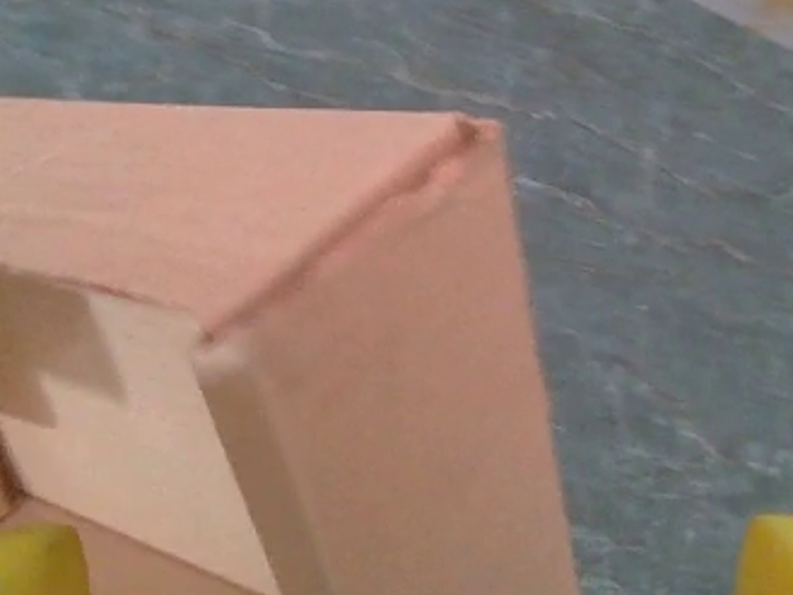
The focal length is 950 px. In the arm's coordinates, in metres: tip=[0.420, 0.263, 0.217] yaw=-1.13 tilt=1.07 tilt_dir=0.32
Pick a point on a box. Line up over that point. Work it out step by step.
Box: pixel (398, 458)
Spot straight below the gripper: (411, 563)
Offset right in the image ≈ -0.004 m
Offset up in the image ≈ 0.006 m
Image right, in the arm's axes = (cos(yaw), sin(yaw)) = (cos(-1.13), sin(-1.13)) = (0.427, -0.904)
Image up, in the arm's axes = (-sin(yaw), cos(yaw)) = (0.904, 0.427)
Move = offset right * image right + offset up * image up = -0.004 * (0.427, -0.904) + 0.006 * (0.904, 0.427) = (0.004, 0.006) m
Target = tip + move = (0.420, 0.263) + (0.004, 0.006) = (0.424, 0.269) m
Length of the move = sqrt(0.004^2 + 0.006^2) = 0.007 m
Lined up to begin with (within 0.02 m)? 0.007 < 0.02, so yes
